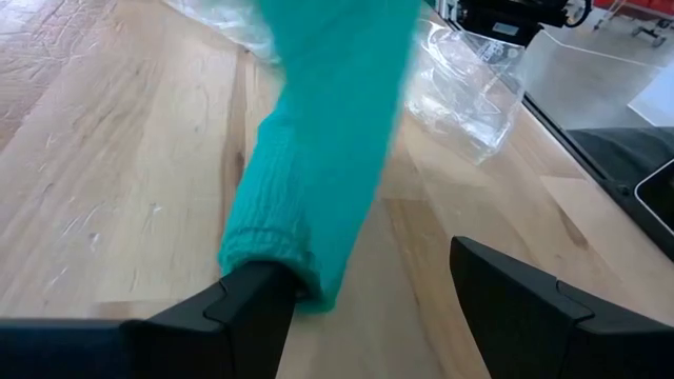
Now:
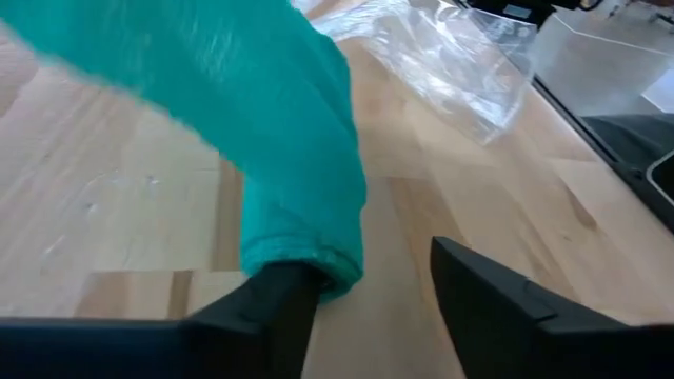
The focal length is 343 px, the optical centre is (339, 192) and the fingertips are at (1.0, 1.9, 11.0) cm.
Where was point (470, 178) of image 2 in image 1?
[464, 198]
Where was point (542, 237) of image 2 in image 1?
[536, 255]
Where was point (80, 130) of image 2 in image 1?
[83, 157]
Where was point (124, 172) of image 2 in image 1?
[126, 199]
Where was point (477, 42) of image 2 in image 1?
[469, 63]
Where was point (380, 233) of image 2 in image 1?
[376, 254]
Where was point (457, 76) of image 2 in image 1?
[450, 98]
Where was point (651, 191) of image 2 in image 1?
[639, 208]
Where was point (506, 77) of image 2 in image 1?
[496, 96]
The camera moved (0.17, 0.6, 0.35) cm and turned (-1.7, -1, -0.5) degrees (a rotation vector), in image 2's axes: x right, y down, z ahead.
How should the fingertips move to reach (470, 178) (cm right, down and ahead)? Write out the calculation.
Match in image 1: (464, 198)
Lens distortion: small
Corrected for the turn = (464, 198) rotated by (1.7, 1, 0.5) degrees = (471, 189)
Disparity in y = 189 - 178 = 11 px
Pixels from centre = 189 - 192 = -3 px
Depth = (focal length * move down - pixels from centre * move ahead) / disparity = (343 * 0.6 - (-3) * 0.35) / 11 = (205.8 - (-1.05)) / 11 = 206.85 / 11 = 18.8 cm
Right of the camera = (x - centre x) * depth / focal length = (470 - 339) * 18.8 / 343 = 7.2 cm
Down from the camera = (y - centre y) * depth / focal length = (178 - 192) * 18.8 / 343 = -0.8 cm
Offset = (right, down, depth) - fingertips = (7.2, -0.8, 18.8) - (1.0, 1.9, 11.0) = (6.2, -2.7, 7.8) cm
Would closing now pinch that exact spot? no
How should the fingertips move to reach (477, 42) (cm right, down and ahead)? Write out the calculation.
Match in image 1: (469, 63)
Lens distortion: small
Corrected for the turn = (469, 63) rotated by (1.7, 1, 0.5) degrees = (479, 52)
Disparity in y = 52 - 42 = 10 px
Pixels from centre = 52 - 192 = -140 px
Depth = (focal length * move down - pixels from centre * move ahead) / disparity = (343 * 0.6 - (-140) * 0.35) / 10 = (205.8 - (-49)) / 10 = 254.8 / 10 = 25.5 cm
Right of the camera ≈ 10.4 cm
Down from the camera ≈ -11.3 cm
Offset = (right, down, depth) - fingertips = (10.4, -11.3, 25.5) - (1.0, 1.9, 11.0) = (9.4, -13.2, 14.5) cm
Would closing now pinch that exact spot? no
